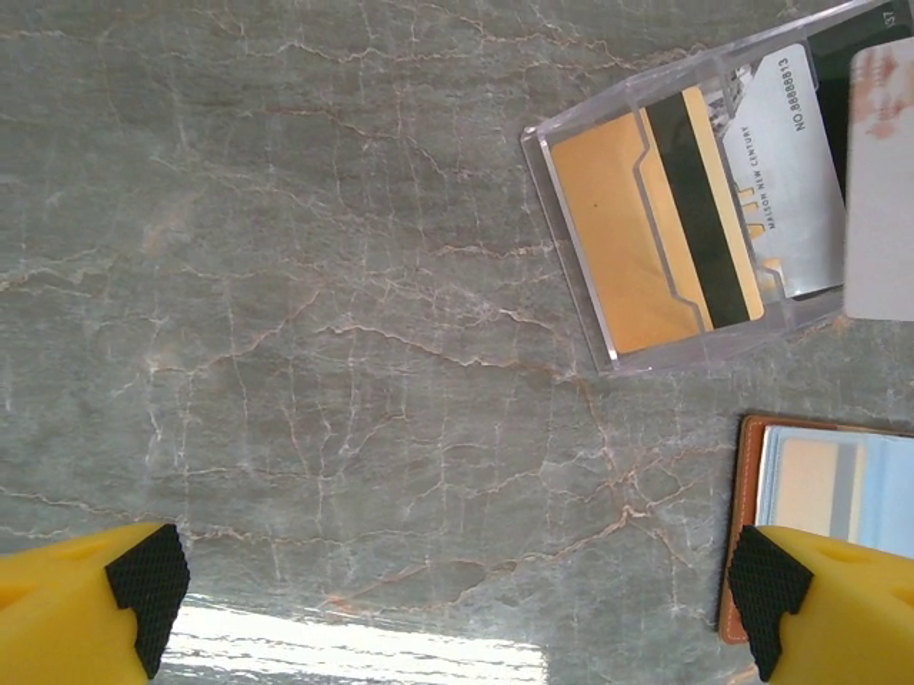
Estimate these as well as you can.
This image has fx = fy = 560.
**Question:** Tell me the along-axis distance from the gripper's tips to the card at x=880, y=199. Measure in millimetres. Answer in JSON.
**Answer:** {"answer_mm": 112}

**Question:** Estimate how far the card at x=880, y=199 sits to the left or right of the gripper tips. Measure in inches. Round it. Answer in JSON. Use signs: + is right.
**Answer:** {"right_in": 5}

